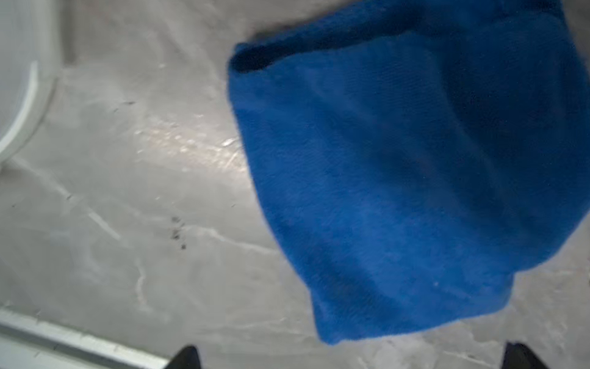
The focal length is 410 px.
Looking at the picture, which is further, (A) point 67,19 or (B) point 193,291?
(B) point 193,291

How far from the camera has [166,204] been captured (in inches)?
8.50

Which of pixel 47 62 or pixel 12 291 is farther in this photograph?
pixel 12 291

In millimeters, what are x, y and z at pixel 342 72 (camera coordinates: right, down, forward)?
(19, -39, 148)

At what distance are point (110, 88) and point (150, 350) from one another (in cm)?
13.7

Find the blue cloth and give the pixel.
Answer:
(422, 158)

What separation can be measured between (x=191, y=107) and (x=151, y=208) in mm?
55

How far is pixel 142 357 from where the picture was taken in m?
0.252

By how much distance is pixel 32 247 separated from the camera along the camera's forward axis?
0.791 feet

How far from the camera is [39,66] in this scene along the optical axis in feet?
0.644

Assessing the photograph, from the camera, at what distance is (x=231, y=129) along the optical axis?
195 mm

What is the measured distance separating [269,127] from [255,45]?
1.48 inches

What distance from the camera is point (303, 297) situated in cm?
21.9

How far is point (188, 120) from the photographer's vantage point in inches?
7.79

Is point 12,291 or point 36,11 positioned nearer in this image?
point 36,11

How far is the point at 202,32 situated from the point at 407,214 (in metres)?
0.115

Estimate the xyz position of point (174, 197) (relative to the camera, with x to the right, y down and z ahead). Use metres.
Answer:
(-0.058, 0.005, 0.214)

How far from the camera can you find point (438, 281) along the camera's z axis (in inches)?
6.59
